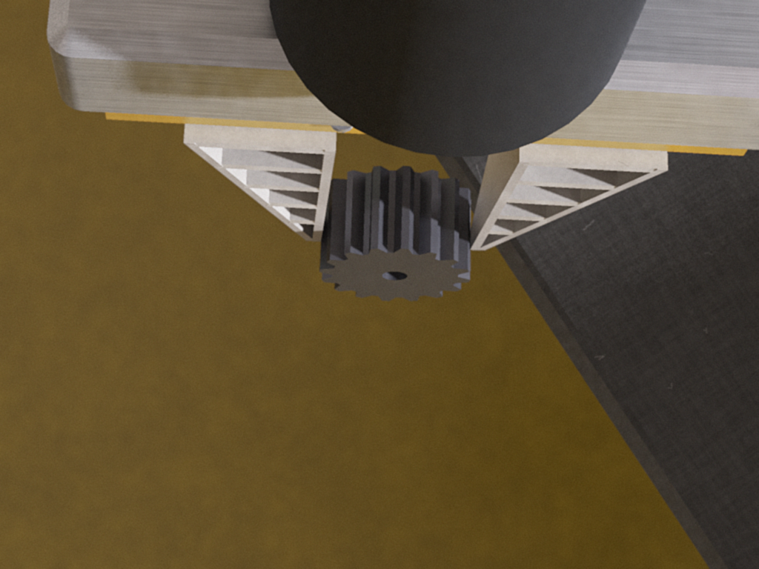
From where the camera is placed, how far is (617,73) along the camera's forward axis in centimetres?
30.8

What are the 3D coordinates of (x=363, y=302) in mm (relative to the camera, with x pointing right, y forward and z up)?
(-14, 1514, -16)

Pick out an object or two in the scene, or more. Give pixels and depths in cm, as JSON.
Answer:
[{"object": "gear", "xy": [396, 234], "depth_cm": 39.8}]

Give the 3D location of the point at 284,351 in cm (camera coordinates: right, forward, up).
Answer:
(-8.2, 150.5, -5.8)

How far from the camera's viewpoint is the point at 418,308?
1.51 metres

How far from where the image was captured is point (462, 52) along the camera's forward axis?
26.0cm

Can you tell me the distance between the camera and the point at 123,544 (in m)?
1.47

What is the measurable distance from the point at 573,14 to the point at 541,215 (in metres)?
0.13

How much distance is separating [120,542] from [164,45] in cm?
120.9

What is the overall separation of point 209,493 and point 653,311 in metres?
0.96

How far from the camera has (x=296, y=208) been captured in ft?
1.29

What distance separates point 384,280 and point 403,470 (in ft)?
3.55

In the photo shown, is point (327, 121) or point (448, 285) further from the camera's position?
point (448, 285)

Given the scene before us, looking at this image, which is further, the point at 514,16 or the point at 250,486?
the point at 250,486

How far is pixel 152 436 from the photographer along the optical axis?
58.61 inches

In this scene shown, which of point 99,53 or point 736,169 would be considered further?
point 736,169

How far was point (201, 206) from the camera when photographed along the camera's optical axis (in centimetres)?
153.0

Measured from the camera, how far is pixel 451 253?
40.1cm
